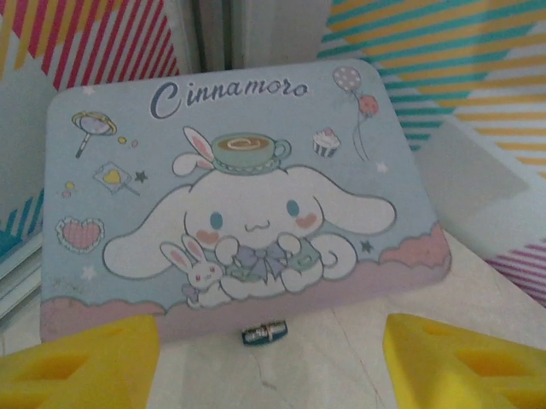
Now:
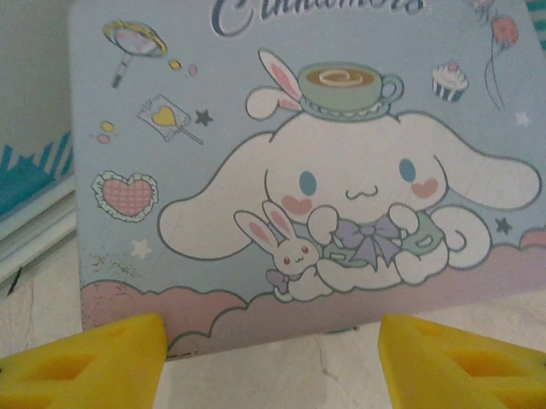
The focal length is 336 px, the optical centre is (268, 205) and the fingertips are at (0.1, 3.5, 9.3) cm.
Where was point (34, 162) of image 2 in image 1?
[2, 228]
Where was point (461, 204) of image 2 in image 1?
[333, 231]
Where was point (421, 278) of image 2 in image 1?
[301, 287]
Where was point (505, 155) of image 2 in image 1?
[368, 194]
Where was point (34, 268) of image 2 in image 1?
[5, 324]
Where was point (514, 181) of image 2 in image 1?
[375, 212]
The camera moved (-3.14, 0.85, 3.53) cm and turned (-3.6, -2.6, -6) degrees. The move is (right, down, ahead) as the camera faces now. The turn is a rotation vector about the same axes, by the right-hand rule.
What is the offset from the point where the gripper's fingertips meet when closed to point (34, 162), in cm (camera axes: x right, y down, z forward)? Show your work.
In image 1: (2, 228)
Lens distortion: small
With the camera's turn undone = (2, 228) rotated by (3.6, 2.6, 6) degrees = (26, 180)
Disparity in y = 180 - 162 = 18 px
Pixels from centre = 180 - 205 = -25 px
Depth = (focal length × move down - pixels from centre × move ahead) / disparity = (336 × 0.85 - (-25) × 3.53) / 18 = (285.6 - (-88.25)) / 18 = 373.85 / 18 = 20.8 cm
Right of the camera ≈ -14.7 cm
Down from the camera ≈ -2.7 cm
From the fingertips = (right, down, depth) - fingertips = (-14.7, -2.7, 20.8) - (0.1, 3.5, 9.3) = (-14.8, -6.2, 11.5) cm
If I closed now, would that point be between the fingertips? no
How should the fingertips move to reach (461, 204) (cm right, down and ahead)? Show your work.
In image 1: (333, 231)
Lens distortion: small
With the camera's turn undone = (333, 231) rotated by (3.6, 2.6, 6) degrees = (347, 218)
Disparity in x = 347 - 461 = -114 px
Pixels from centre = 347 - 268 = 79 px
Depth = (focal length × move right - pixels from centre × move ahead) / disparity = (336 × (-3.14) - 79 × 3.53) / (-114) = (-1055.04 - 278.87) / (-114) = -1333.91 / (-114) = 11.7 cm
Right of the camera = (x - centre x) × depth / focal length = (461 - 268) × 11.7 / 336 = 6.7 cm
Down from the camera = (y - centre y) × depth / focal length = (204 - 205) × 11.7 / 336 = 0.0 cm
From the fingertips = (right, down, depth) - fingertips = (6.7, 0.0, 11.7) - (0.1, 3.5, 9.3) = (6.6, -3.5, 2.4) cm
If I closed now, would that point be between the fingertips? no
